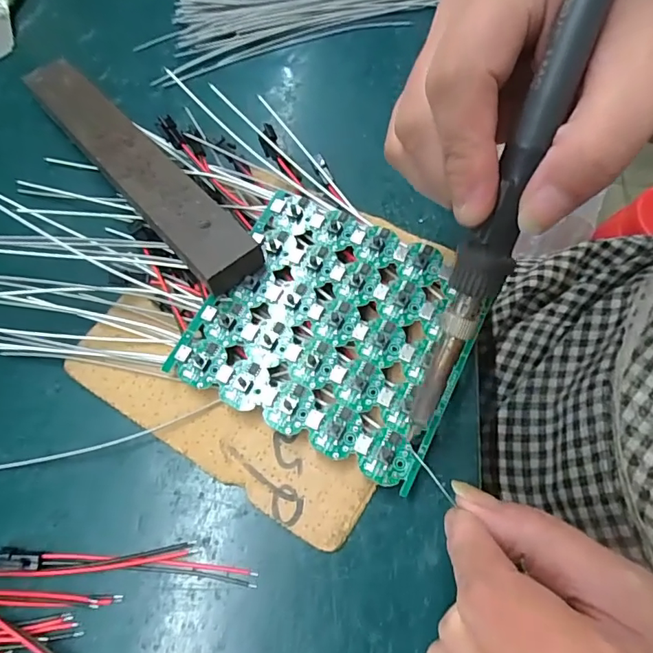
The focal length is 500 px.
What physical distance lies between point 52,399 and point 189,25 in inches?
10.48

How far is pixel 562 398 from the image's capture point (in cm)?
30.4

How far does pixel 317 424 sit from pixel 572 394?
17.4 centimetres

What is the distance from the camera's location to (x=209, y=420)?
0.222 m

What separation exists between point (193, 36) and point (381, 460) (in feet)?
1.005

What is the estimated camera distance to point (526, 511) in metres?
0.167

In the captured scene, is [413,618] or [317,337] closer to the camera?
[413,618]

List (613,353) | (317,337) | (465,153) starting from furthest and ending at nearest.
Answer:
(613,353) → (317,337) → (465,153)

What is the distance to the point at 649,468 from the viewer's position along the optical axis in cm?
24.1

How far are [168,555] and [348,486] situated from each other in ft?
0.254

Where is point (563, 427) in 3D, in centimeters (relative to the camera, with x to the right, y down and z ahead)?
(13.9, 5.9, 29.1)

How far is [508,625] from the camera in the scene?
12.9 centimetres

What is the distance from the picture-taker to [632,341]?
0.284 m

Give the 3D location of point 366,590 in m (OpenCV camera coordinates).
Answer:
(0.015, 0.102, 0.193)

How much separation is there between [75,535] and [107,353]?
8.0cm

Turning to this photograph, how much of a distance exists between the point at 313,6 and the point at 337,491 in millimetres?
323

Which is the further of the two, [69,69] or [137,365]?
[69,69]

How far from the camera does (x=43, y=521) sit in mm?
208

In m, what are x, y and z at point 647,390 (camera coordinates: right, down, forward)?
(0.166, 0.033, 0.257)

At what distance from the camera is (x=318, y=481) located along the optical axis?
20.9cm

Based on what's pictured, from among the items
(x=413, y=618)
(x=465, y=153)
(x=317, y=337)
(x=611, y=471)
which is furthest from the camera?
(x=611, y=471)

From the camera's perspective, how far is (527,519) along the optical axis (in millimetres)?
164

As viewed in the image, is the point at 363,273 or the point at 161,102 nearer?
the point at 363,273
